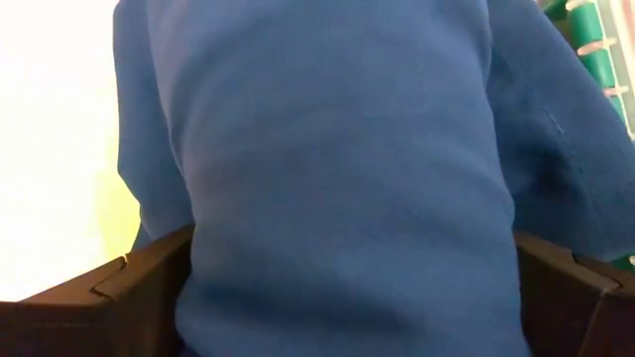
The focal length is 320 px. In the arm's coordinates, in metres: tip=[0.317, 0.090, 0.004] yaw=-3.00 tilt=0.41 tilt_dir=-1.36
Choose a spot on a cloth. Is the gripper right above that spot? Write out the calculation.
Cloth: pixel (346, 297)
Where the gripper would land: (347, 231)
Gap right in the picture ~ -0.004 m
Gap up in the picture ~ -0.007 m
Picture right, in the arm's axes = (cos(yaw), sin(yaw)) = (cos(-3.00), sin(-3.00)) = (-0.990, -0.141)
Picture up, in the arm's axes = (-sin(yaw), cos(yaw)) = (0.141, -0.990)
Move = gap right * picture right + gap up * picture up = -0.004 * (-0.990, -0.141) + (-0.007) * (0.141, -0.990) = (0.003, 0.007) m
Goal = tip + move = (0.317, 0.090) + (0.003, 0.007) = (0.320, 0.097) m
Length of the move = sqrt(0.003**2 + 0.007**2) = 0.008 m
Lined up (within 0.02 m)? 0.008 < 0.02, so yes
